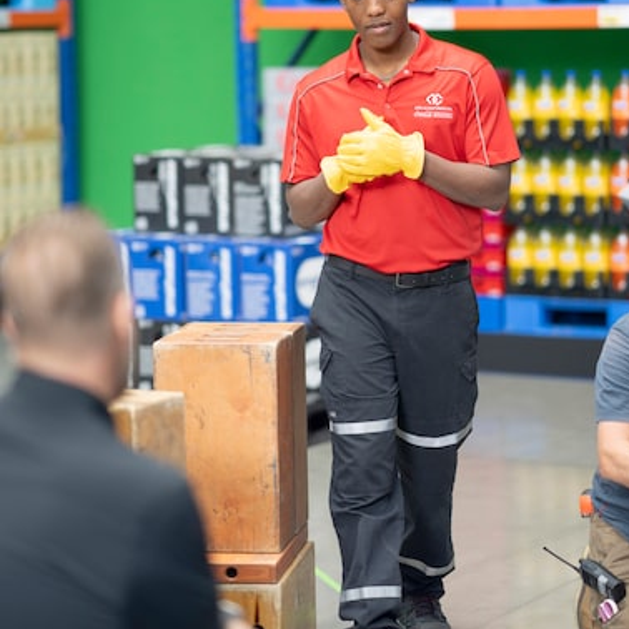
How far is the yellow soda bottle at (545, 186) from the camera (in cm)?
1426.1
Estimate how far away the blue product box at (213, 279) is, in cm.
1316.5
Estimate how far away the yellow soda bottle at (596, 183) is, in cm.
1409.2
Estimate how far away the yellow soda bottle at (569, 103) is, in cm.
1405.6
